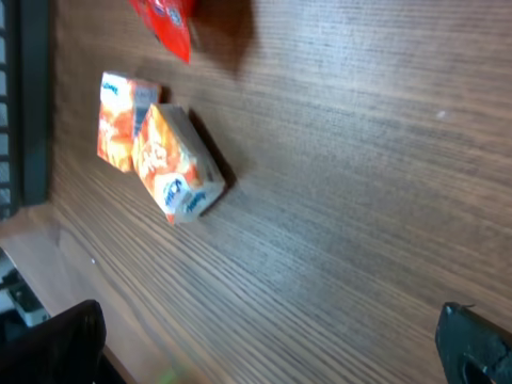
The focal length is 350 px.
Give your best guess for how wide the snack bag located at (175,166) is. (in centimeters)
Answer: Around 5.1 cm.
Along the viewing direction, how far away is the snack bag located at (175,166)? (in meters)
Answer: Around 0.227 m.
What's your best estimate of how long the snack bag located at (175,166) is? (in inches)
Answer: Around 3.0 in.
